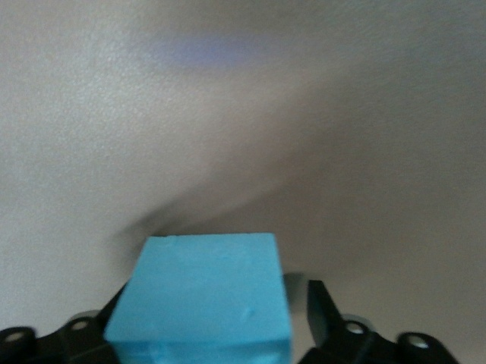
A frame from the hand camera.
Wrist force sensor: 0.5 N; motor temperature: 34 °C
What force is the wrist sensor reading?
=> 0.5 N
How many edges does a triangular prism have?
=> Nine edges
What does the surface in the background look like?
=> Plain, smooth and greyish
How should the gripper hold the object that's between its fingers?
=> Close the fingers evenly on two opposite sides and squeeze just firmly enough that it doesn't slip.
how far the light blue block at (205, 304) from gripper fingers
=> ~62 mm
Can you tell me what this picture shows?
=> A light blue block sits between the black fingers of a gripper, in front of a plain greyish surface with a soft shadow on it.
